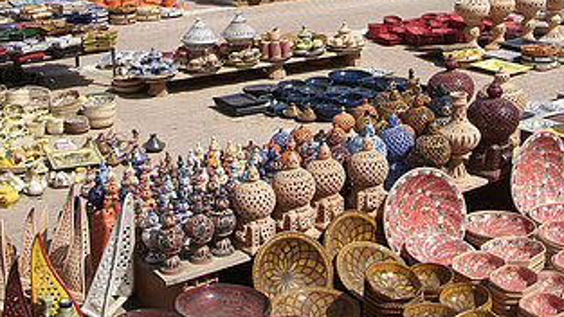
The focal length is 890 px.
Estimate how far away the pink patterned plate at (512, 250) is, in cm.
518.8
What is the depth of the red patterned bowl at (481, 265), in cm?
500.8
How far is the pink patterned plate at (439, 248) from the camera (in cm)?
514.1
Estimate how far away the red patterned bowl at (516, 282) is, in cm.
481.2
